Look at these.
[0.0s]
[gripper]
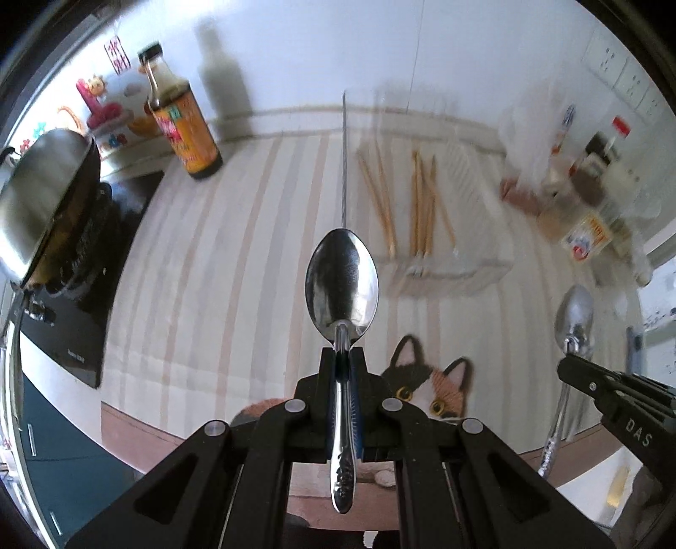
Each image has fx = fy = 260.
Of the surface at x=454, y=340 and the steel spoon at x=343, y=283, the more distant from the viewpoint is the surface at x=454, y=340.
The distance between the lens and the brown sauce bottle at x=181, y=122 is 10 inches.
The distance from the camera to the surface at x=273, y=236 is 12 inches.
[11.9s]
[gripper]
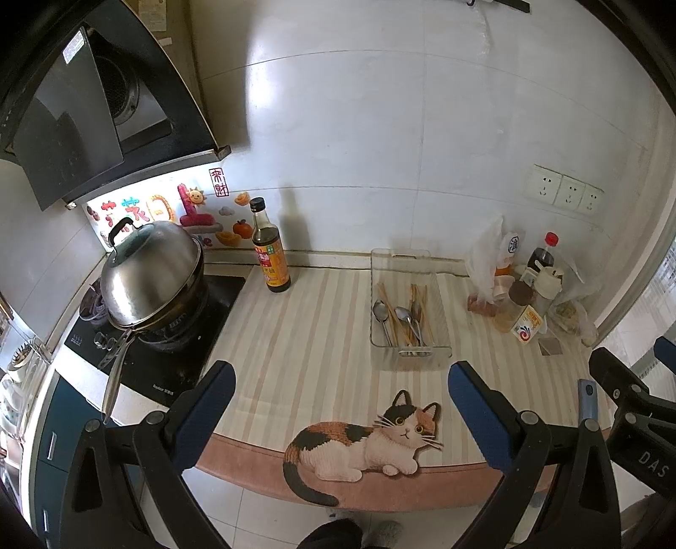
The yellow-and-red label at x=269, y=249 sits 21 inches from the camera.
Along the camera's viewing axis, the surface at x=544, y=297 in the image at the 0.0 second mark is 11 inches out.
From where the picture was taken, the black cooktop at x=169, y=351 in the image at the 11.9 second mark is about 20 inches away.
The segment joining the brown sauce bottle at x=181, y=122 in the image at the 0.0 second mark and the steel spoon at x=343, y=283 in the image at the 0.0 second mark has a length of 13 inches.
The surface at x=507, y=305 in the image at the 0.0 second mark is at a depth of 11 inches.
